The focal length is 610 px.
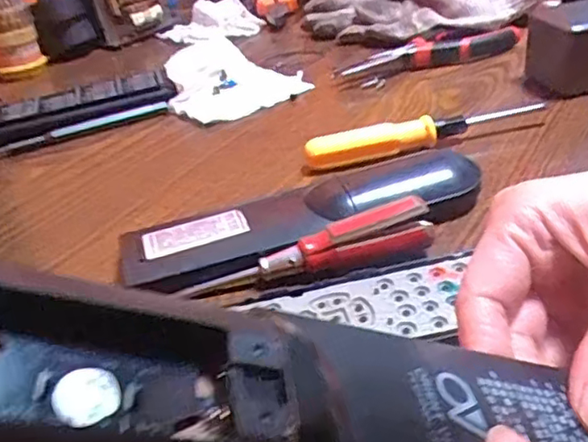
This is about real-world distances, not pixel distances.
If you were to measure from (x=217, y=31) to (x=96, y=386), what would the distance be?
59.2 cm

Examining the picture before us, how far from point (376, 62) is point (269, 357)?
0.42 meters

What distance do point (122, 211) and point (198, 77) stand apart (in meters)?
0.19

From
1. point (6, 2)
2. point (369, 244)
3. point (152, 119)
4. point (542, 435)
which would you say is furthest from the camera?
point (6, 2)

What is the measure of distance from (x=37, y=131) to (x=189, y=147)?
0.12 m

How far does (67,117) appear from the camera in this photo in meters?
0.48

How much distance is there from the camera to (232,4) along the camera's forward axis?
2.308 ft

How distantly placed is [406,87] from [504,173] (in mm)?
150

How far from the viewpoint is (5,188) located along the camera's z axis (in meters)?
0.42

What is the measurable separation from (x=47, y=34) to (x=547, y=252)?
0.58m

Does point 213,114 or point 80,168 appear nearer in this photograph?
point 80,168

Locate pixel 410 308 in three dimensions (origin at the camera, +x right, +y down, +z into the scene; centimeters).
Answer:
(5.1, 3.8, 26.6)

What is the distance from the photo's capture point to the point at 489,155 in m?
0.38

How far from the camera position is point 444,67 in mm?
501

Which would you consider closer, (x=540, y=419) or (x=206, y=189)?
(x=540, y=419)

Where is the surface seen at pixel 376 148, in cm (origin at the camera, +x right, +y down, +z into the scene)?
(5.2, -4.6, 38.6)

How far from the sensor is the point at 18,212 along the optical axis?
389mm

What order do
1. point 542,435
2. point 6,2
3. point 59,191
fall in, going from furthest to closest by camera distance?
1. point 6,2
2. point 59,191
3. point 542,435

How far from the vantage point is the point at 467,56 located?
0.50m

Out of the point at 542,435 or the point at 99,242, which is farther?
the point at 99,242

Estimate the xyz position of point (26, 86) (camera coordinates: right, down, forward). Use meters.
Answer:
(-0.259, -0.130, 0.590)

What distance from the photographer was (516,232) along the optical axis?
19.0 centimetres

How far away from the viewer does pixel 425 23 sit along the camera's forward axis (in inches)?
21.38
